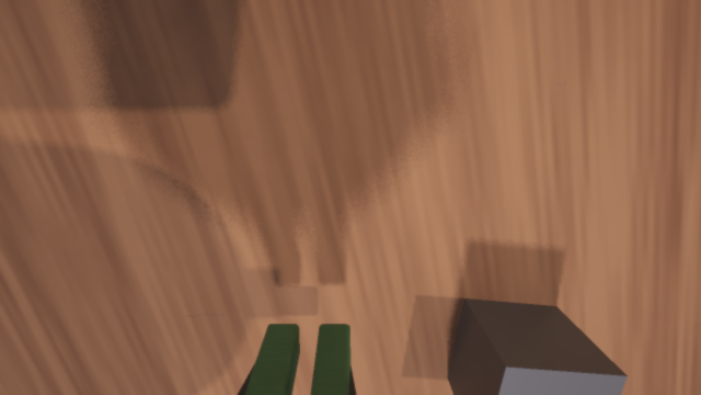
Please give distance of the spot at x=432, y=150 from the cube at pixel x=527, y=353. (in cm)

It's about 5.7 centimetres.

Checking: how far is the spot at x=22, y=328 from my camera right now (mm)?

Maybe 114 millimetres.

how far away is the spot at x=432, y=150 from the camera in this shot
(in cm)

The camera is 10.2 centimetres from the spot at x=432, y=150.

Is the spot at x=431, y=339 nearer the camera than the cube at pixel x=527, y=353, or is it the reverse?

The cube at pixel x=527, y=353, I think.

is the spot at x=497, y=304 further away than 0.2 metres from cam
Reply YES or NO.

NO

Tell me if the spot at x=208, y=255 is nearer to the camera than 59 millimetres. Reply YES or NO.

NO

